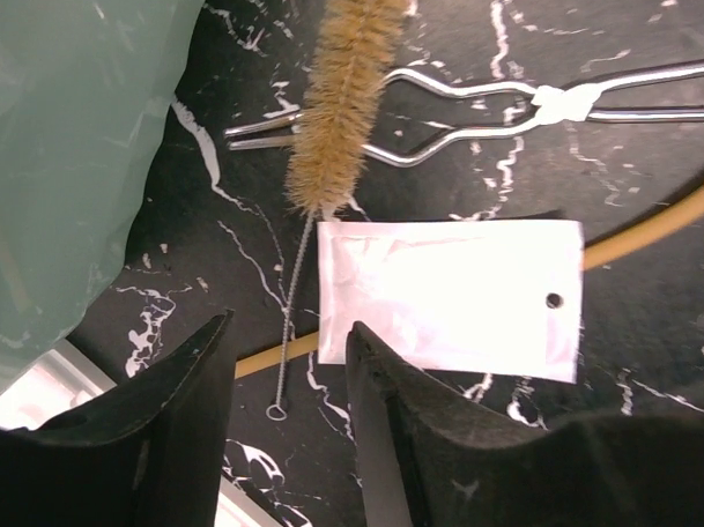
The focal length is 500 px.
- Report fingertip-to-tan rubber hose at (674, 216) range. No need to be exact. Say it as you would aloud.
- Fourteen centimetres.
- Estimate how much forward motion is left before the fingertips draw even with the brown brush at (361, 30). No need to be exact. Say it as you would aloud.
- Seven centimetres.
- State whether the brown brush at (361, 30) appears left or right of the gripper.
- Right.
